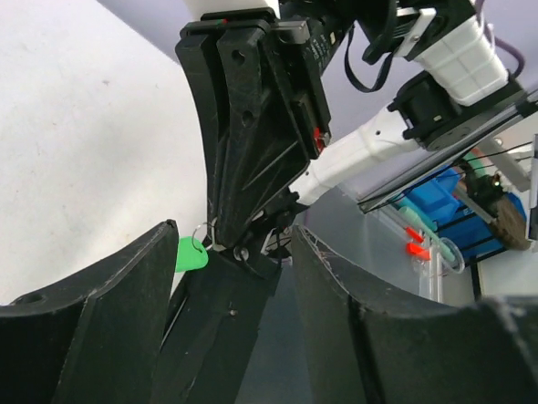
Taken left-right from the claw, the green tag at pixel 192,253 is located 26 millimeters to the left.
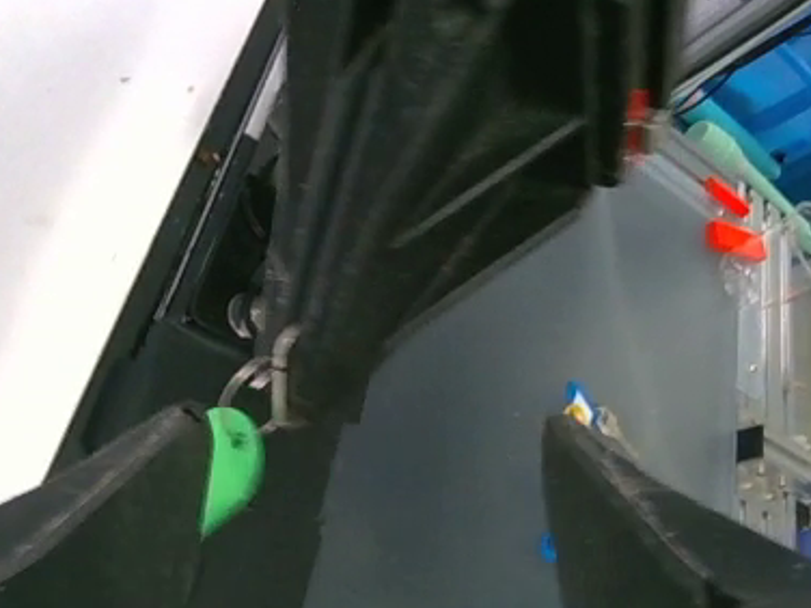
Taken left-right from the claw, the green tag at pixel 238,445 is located 26 millimeters to the left.
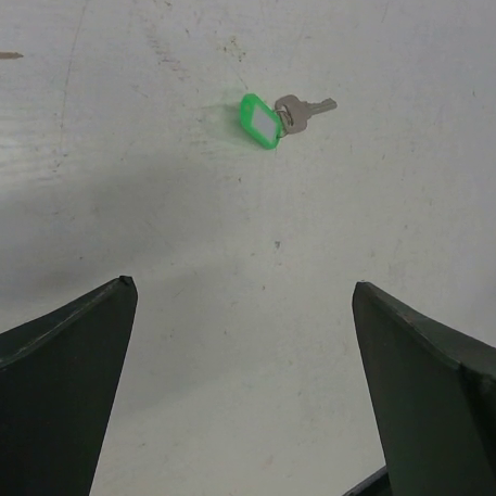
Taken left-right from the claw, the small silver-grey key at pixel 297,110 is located 31 millimeters to the right.
